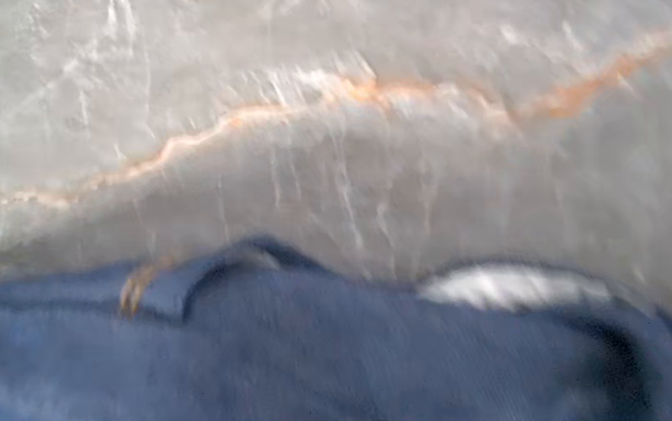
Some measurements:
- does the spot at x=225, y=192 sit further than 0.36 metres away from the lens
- nope
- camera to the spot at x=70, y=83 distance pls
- roughly 0.157 metres
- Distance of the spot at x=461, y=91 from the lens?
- roughly 0.148 metres
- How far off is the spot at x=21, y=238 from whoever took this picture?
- roughly 0.157 metres
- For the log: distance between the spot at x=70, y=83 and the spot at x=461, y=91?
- roughly 0.107 metres
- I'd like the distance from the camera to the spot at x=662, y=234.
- roughly 0.143 metres
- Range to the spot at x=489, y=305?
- roughly 0.134 metres
